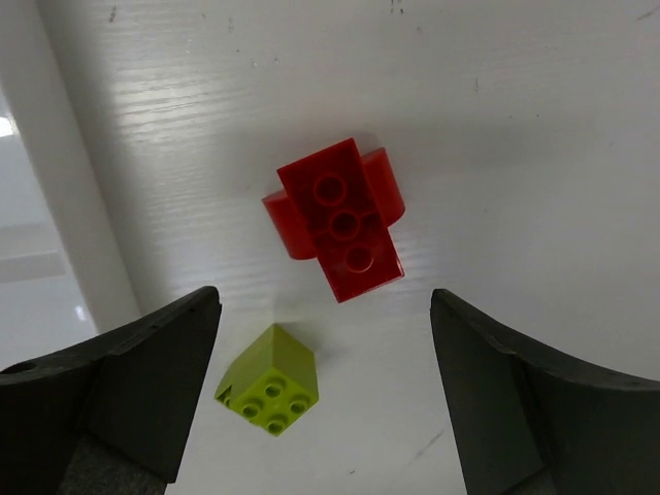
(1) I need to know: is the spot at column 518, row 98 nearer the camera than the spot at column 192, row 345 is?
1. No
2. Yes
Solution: 1. No
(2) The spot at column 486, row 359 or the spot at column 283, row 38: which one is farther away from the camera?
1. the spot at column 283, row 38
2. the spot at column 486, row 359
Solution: 1. the spot at column 283, row 38
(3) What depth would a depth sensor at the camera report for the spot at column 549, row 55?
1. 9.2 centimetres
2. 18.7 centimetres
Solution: 2. 18.7 centimetres
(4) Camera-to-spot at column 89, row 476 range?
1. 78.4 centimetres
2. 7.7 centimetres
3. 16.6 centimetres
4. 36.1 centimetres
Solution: 2. 7.7 centimetres
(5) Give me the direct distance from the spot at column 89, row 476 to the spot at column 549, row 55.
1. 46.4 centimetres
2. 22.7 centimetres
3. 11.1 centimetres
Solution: 2. 22.7 centimetres
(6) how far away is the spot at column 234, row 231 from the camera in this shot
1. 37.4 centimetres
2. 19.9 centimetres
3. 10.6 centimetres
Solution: 2. 19.9 centimetres
